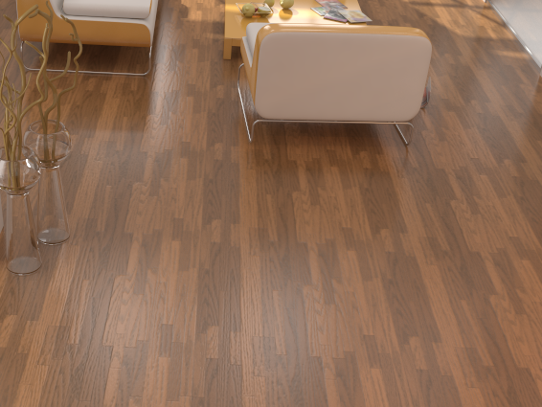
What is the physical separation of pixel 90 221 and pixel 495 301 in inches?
72.5

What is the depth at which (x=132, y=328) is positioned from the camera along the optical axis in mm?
3278

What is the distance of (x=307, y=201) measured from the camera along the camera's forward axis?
425 cm

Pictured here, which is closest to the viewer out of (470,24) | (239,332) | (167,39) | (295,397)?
(295,397)

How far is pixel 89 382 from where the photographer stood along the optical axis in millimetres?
2997

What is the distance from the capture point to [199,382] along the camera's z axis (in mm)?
3055

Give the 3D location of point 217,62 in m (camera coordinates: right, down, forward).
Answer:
(-0.36, -0.93, 5.72)

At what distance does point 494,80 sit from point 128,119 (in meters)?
2.51

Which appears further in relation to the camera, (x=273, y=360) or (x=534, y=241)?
(x=534, y=241)

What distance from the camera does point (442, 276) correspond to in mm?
3793

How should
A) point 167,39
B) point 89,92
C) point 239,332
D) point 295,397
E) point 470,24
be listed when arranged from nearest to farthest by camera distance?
point 295,397
point 239,332
point 89,92
point 167,39
point 470,24

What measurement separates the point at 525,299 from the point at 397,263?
0.56 metres

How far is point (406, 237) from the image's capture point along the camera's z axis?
4.04m

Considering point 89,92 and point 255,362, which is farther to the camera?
point 89,92

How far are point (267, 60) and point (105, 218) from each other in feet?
3.99

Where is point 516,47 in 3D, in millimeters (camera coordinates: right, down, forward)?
(1788, -1133, 6438)

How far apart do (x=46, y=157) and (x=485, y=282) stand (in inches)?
77.4

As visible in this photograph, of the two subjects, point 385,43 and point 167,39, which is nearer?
point 385,43

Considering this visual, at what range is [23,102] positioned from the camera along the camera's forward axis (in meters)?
4.95

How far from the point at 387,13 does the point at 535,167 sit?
251 centimetres

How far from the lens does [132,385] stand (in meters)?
3.01

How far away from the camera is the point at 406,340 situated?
11.1 feet

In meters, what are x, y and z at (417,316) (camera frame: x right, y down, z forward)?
(0.60, 0.47, 3.52)
